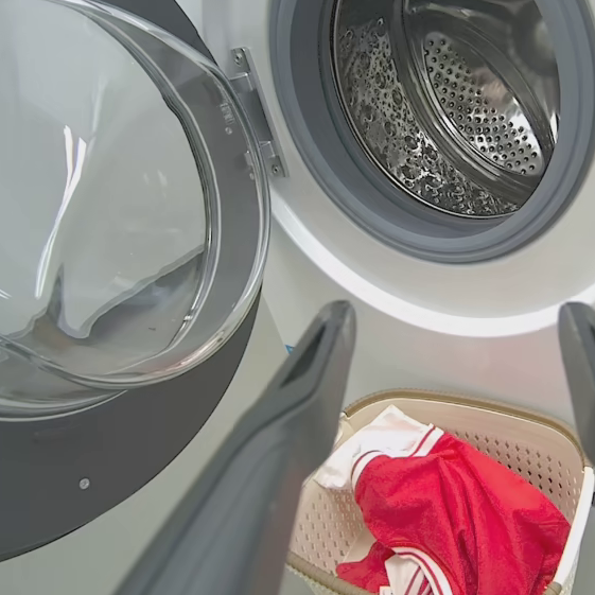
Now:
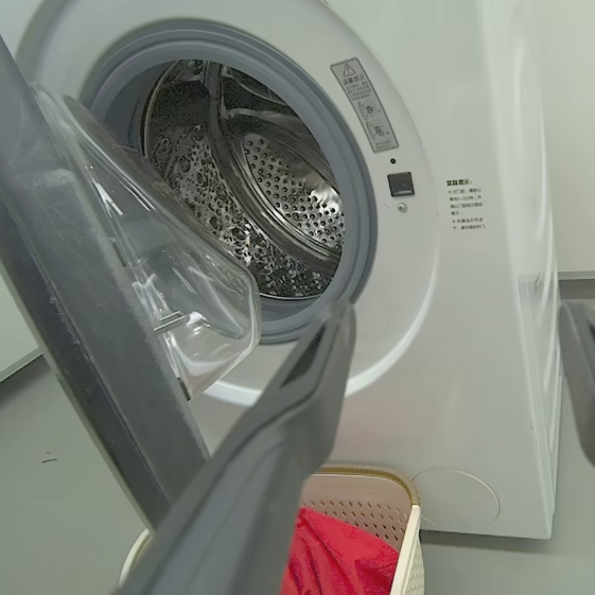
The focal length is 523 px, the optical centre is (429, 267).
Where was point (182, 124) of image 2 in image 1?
[367, 16]
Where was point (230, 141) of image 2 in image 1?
[410, 40]
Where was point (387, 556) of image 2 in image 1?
[548, 513]
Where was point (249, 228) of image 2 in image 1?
[420, 138]
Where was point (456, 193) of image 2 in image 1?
out of view
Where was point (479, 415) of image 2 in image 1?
out of view
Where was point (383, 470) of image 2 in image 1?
[549, 418]
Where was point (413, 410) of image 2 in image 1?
out of view
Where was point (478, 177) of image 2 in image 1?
out of view
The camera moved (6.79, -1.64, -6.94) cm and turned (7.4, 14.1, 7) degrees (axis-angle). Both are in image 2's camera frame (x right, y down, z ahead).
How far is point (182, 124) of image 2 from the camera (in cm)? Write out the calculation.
Same point in image 1: (367, 16)
Lens distortion: small
Without the rotation = (367, 16) rotated by (-7.4, -14.1, -7) degrees = (209, 98)
Shift in x = 209 - 182 = 27 px
Pixels from centre = 209 - 429 = -220 px
Depth = (focal length * move right - pixels from centre * move ahead) / shift = (523 * 6.79 - (-220) * (-6.94)) / 27 = (3551.17 - 1526.8) / 27 = 2024.37 / 27 = 75.0 cm
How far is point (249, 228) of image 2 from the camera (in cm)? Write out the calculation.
Same point in image 1: (420, 138)
Lens distortion: small
Without the rotation = (420, 138) rotated by (-7.4, -14.1, -7) degrees = (278, 214)
Shift in x = 278 - 249 = 29 px
Pixels from centre = 278 - 429 = -151 px
Depth = (focal length * move right - pixels from centre * move ahead) / shift = (523 * 6.79 - (-151) * (-6.94)) / 29 = (3551.17 - 1047.94) / 29 = 2503.23 / 29 = 86.3 cm
